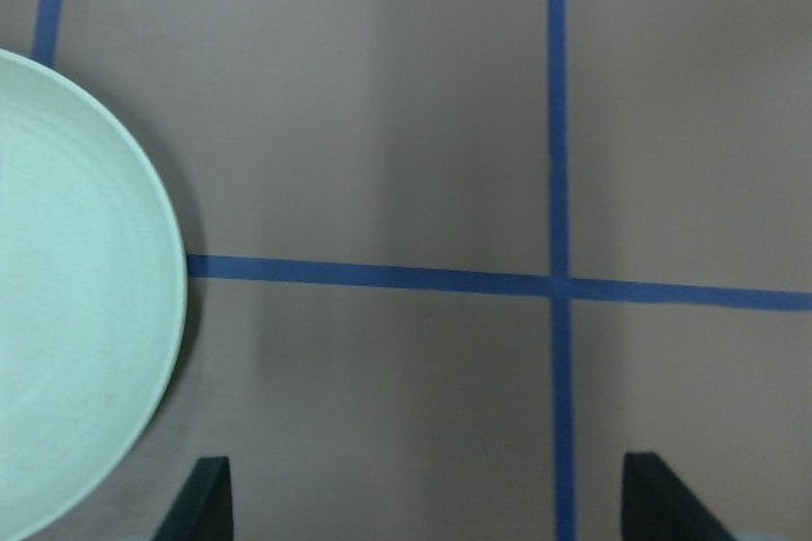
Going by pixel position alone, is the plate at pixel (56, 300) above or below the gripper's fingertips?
Above.

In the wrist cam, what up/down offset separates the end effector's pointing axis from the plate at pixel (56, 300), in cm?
up by 2.1

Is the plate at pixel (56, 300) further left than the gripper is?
Yes.

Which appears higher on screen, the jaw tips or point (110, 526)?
The jaw tips.

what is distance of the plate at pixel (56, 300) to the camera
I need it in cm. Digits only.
26.6

